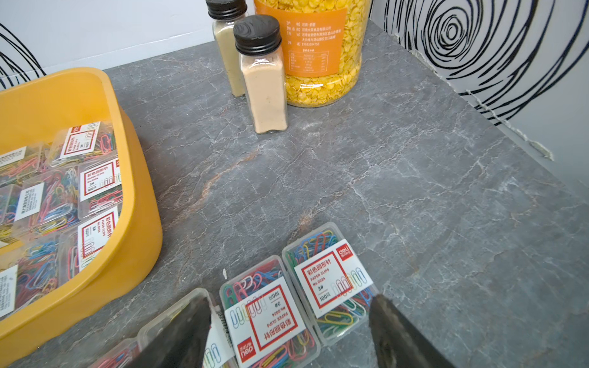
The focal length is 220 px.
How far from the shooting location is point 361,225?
0.207m

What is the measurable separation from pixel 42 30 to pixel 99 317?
17.17 inches

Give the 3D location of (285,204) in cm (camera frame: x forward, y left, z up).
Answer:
(22.1, 0.9, -2.0)

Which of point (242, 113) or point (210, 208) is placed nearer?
point (210, 208)

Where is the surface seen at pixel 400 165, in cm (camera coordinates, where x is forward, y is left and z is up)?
(23.9, -11.6, 1.9)

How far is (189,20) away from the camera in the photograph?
1.269 feet

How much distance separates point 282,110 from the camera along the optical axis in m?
0.244

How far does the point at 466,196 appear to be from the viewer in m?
0.217

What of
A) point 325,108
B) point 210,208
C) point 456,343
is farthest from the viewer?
point 325,108

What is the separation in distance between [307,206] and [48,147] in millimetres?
300

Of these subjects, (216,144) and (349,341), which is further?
(216,144)

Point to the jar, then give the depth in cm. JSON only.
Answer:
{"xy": [321, 81], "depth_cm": 25.4}

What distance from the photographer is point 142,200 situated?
0.162 metres

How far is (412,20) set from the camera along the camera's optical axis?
391 mm

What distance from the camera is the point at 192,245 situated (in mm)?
204

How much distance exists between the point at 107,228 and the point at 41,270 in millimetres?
57

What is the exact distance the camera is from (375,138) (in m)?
0.259

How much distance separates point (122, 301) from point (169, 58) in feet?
1.170
